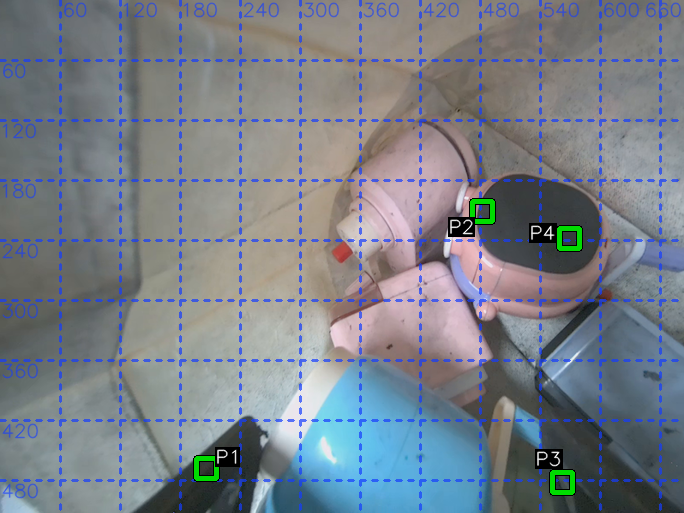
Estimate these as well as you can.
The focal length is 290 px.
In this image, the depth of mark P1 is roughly 0.072 meters.
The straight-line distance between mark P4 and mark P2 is 0.045 meters.
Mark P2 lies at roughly 0.152 meters from the camera.
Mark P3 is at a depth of 0.073 meters.
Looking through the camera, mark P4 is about 0.139 meters away.
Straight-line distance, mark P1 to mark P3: 0.094 meters.
